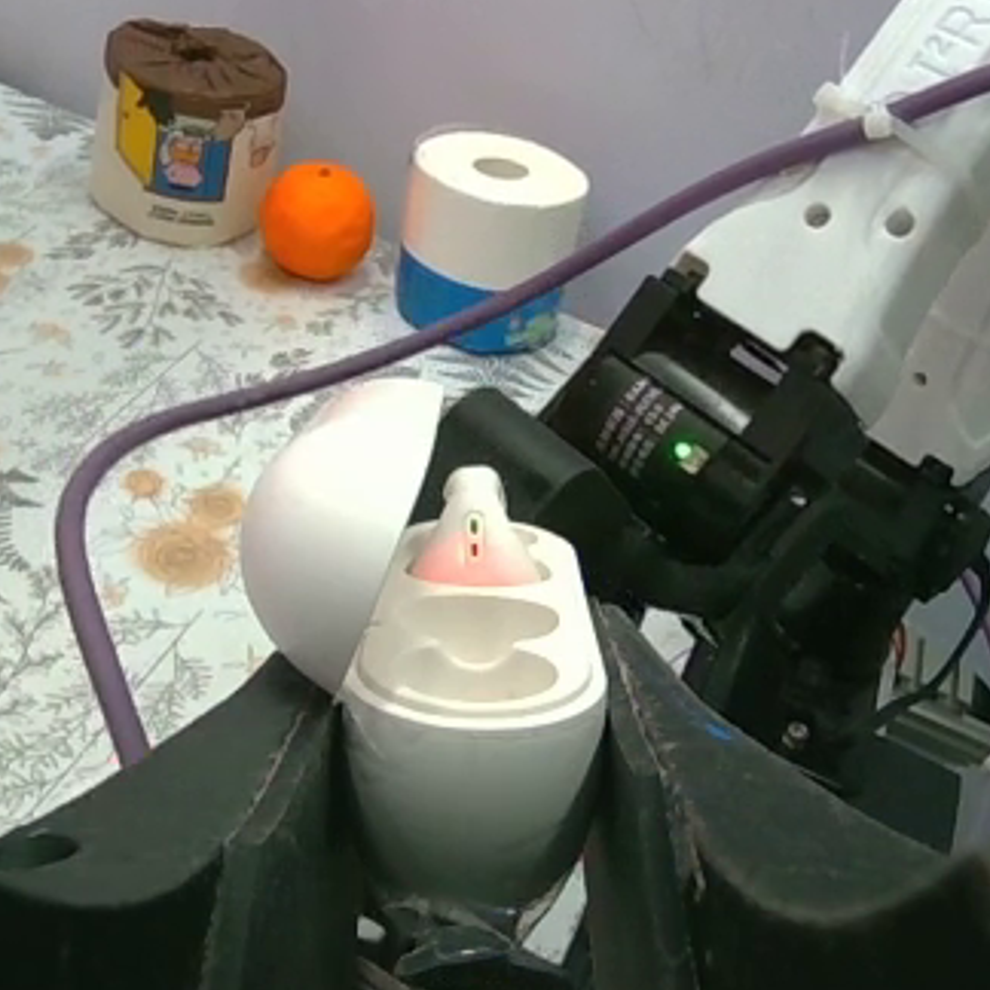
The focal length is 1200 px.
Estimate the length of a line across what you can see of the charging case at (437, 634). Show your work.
Physical size ≈ 5.0 cm
Edges: (336, 401), (549, 892)
Apparent size = √((549 - 336)² + (892 - 401)²) = 535 px
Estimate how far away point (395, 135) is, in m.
0.883
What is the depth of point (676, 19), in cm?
77.0
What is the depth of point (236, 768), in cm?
8.7
